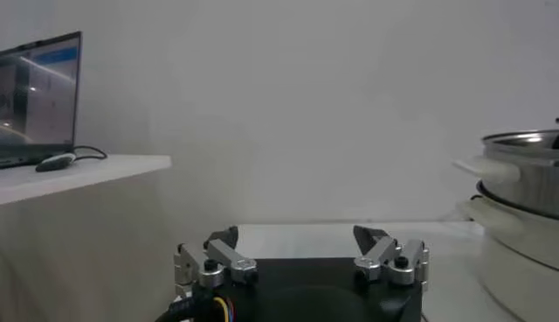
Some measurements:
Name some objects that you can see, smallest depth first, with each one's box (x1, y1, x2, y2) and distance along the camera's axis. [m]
white steamer pot: [457, 198, 559, 269], 0.314 m
white steamer pot: [479, 235, 559, 322], 0.328 m
computer mouse: [36, 153, 76, 172], 0.436 m
black laptop: [0, 32, 81, 167], 0.650 m

